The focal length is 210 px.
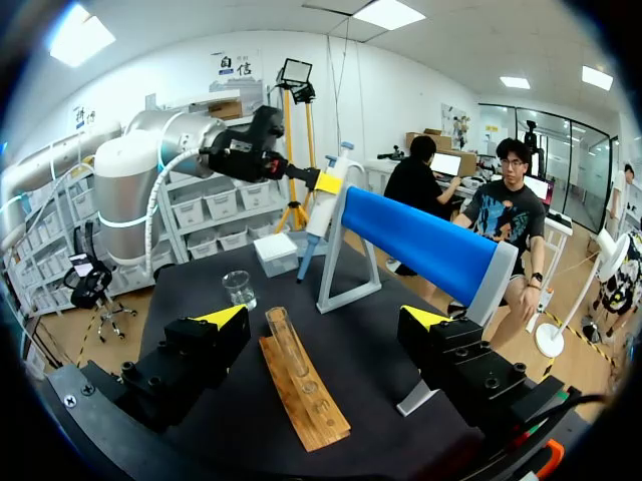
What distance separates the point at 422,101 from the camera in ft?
9.46

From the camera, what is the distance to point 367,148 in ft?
9.05

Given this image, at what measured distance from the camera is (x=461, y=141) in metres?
3.65

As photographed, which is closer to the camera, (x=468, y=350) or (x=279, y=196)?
(x=468, y=350)

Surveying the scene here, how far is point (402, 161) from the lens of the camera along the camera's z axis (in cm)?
145.4

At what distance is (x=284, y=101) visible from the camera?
1517 millimetres

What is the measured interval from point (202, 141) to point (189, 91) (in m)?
2.26

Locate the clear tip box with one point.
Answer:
(274, 254)

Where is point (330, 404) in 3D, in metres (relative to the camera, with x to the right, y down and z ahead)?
(0.007, 0.204, 0.193)

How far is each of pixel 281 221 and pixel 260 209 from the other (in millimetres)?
230

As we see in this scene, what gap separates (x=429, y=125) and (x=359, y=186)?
1.97 meters

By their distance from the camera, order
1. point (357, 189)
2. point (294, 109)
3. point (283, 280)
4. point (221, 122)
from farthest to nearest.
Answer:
1. point (294, 109)
2. point (283, 280)
3. point (357, 189)
4. point (221, 122)

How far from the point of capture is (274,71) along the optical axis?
1.83 meters

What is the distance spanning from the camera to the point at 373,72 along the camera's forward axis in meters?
2.33

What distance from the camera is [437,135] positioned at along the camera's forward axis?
3.00m

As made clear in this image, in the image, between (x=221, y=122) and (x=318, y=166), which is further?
(x=318, y=166)

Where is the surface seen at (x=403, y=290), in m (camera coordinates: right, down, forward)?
(0.195, 0.139, 0.486)

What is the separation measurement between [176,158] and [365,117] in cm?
289.8
